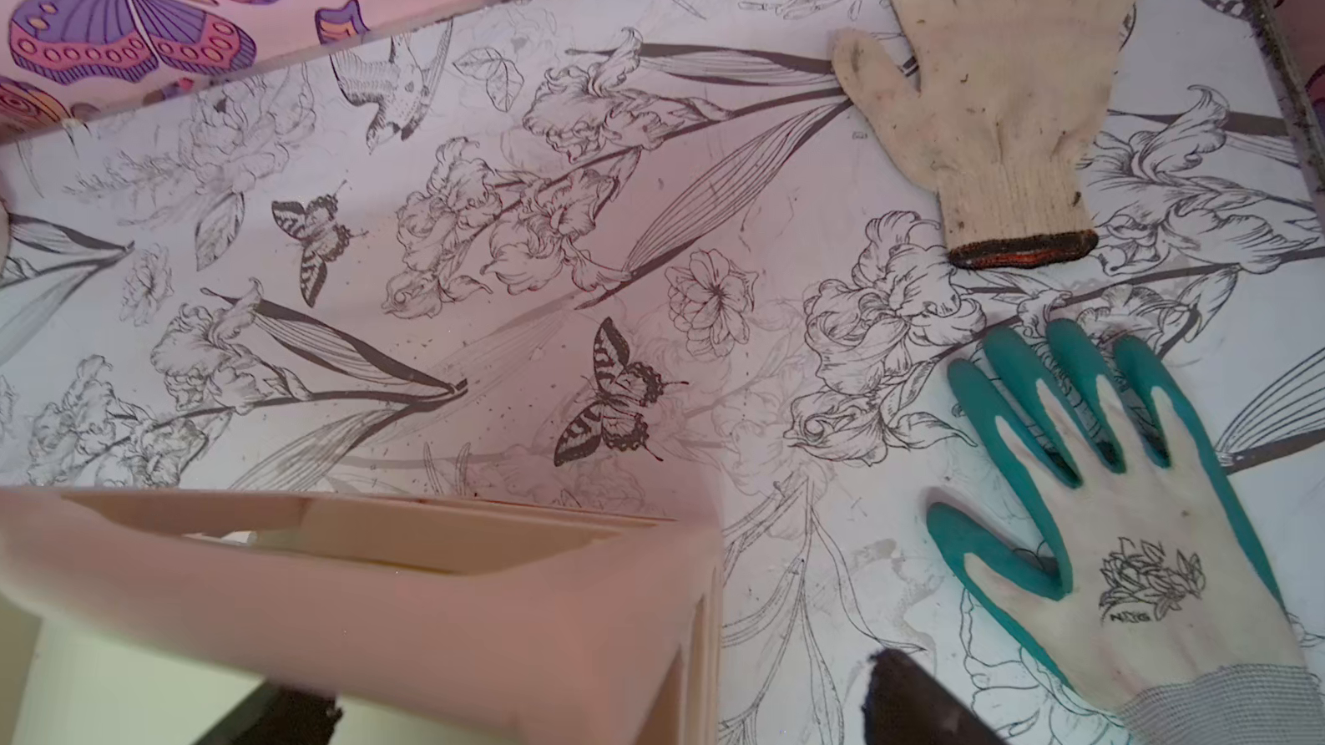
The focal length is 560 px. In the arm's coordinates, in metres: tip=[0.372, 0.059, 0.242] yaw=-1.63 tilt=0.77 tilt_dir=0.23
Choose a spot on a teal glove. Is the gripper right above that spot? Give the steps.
Teal glove: pixel (1156, 620)
Where the gripper would land: (598, 687)
Gap right in the image ≈ 0.195 m
Gap up in the image ≈ -0.011 m (measured in the arm's xy plane; from this camera angle, the point appears above the landing spot)
Image right, in the arm's axes = (cos(yaw), sin(yaw)) = (cos(-1.63), sin(-1.63)) = (-0.059, -0.998)
Image up, in the arm's axes = (-sin(yaw), cos(yaw)) = (0.998, -0.059)
Move = gap right × image right + gap up × image up = 0.195 × (-0.059, -0.998) + (-0.011) × (0.998, -0.059) = (-0.022, -0.194) m
Goal = tip + move = (0.372, 0.059) + (-0.022, -0.194) = (0.350, -0.135) m
Length of the move = √((-0.022)² + (-0.194)²) = 0.195 m
Lined up (within 0.02 m)? 0.195 ≥ 0.02, so no
